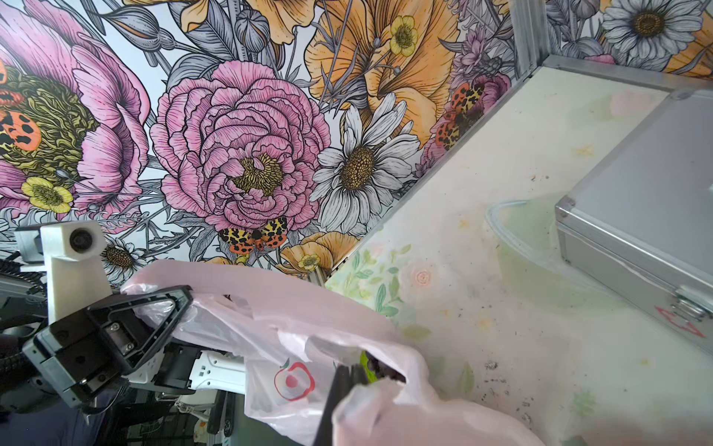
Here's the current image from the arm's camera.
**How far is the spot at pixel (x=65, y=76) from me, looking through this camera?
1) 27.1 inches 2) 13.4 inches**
2) 13.4 inches

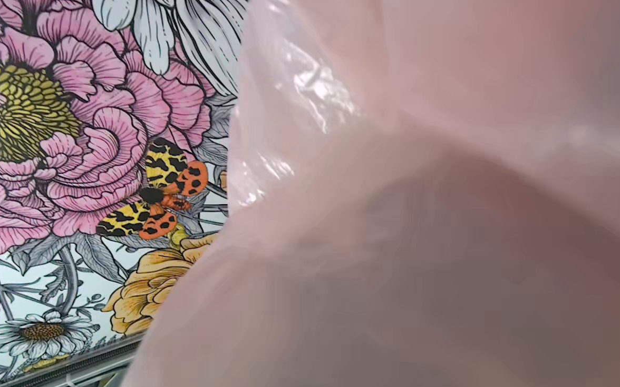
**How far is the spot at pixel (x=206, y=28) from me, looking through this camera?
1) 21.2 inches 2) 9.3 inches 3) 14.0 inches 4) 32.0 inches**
3) 14.0 inches

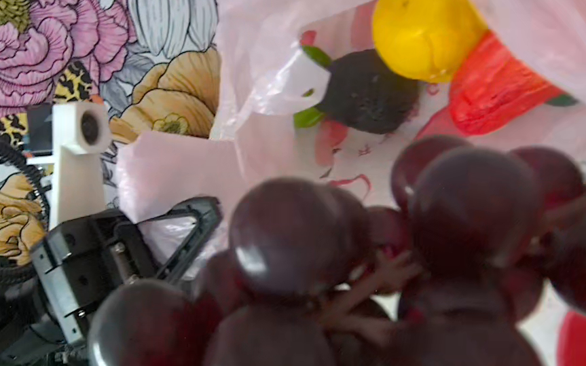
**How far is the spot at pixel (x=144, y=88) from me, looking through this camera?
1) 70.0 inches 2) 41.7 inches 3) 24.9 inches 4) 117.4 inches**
3) 24.9 inches

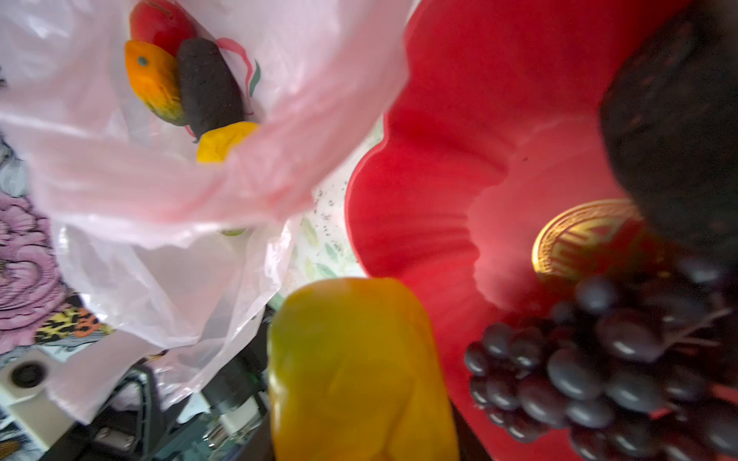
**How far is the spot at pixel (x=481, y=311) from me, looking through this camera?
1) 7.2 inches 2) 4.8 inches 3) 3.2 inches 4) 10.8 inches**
1) 7.2 inches

